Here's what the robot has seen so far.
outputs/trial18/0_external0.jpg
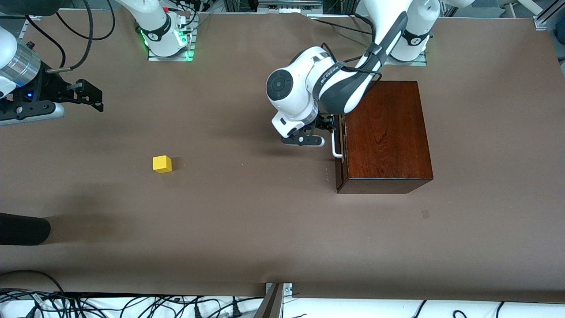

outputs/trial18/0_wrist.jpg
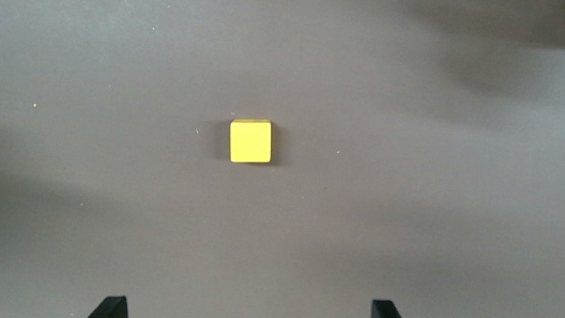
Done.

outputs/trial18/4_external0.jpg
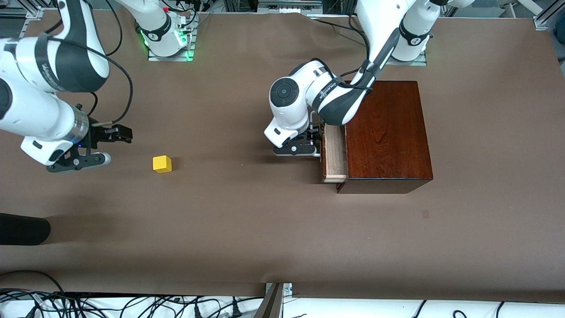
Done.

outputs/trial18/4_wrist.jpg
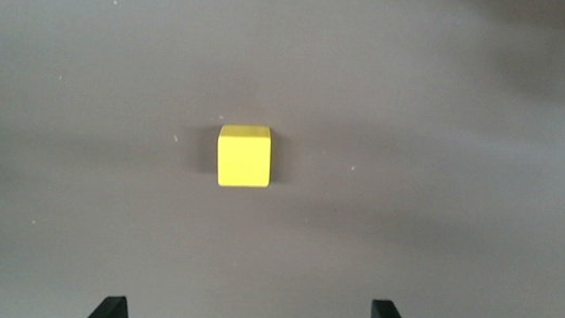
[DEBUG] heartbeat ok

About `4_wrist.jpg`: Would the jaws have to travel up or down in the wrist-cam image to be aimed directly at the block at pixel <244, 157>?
Up.
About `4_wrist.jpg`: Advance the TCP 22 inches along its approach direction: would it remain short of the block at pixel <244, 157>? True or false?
False.
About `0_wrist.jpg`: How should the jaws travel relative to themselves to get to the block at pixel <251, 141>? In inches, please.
0.9 inches to the left, 1.6 inches up and 14.1 inches forward.
